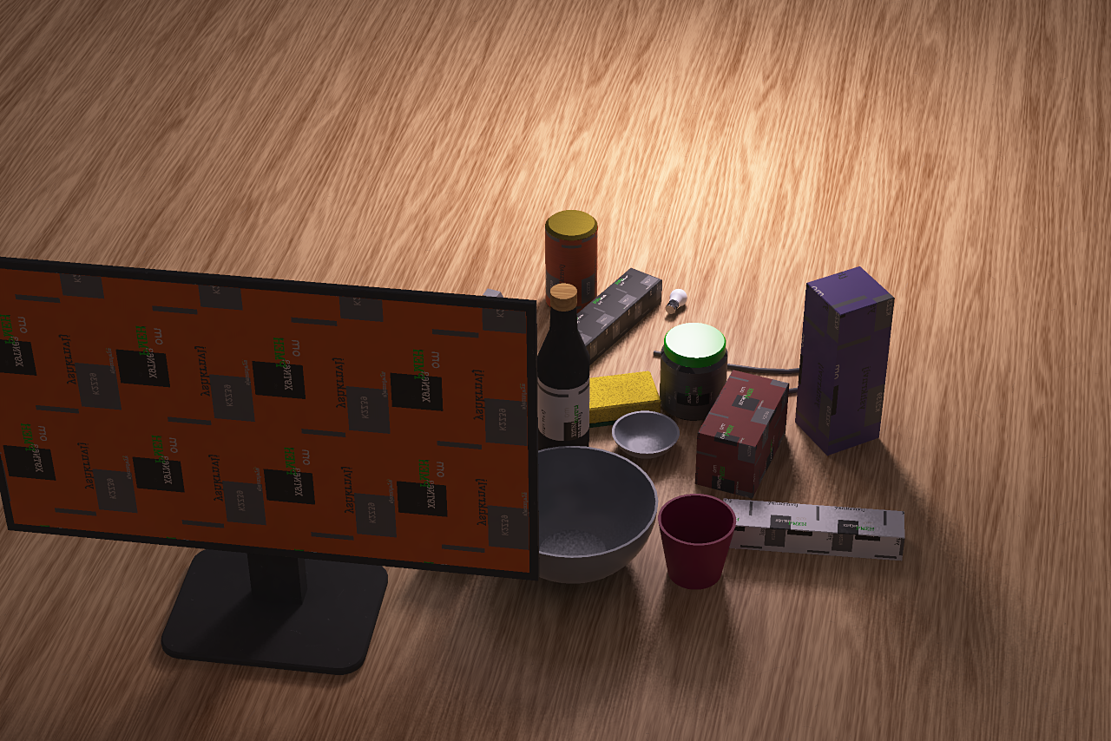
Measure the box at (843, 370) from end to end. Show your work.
Physical span ≈ 22.0 cm
Opposite edges: (837, 451), (852, 269)
Span in the image = √((852 - 837)² + (451 - 269)²) = 183 px
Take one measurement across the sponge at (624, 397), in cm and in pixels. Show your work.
Physical span ≈ 8.4 cm
Opposite edges: (589, 402), (658, 394)
Span in the image = √((658 - 589)² + (402 - 394)²) = 69 px
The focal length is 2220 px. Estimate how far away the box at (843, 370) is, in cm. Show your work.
Distance from the camera = focal length × physical span / span in the image = 2220 × 22.0 / 183 = 266.9 cm
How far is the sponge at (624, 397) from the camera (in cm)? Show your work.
Distance from the camera = focal length × physical span / span in the image = 2220 × 8.4 / 69 = 270.3 cm
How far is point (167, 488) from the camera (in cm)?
229.8
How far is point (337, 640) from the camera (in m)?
2.343
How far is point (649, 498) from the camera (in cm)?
244.3
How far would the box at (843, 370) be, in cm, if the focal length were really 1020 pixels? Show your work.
Distance from the camera = focal length × physical span / span in the image = 1020 × 22.0 / 183 = 122.6 cm
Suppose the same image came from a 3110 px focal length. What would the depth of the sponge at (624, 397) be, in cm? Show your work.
Distance from the camera = focal length × physical span / span in the image = 3110 × 8.4 / 69 = 378.6 cm
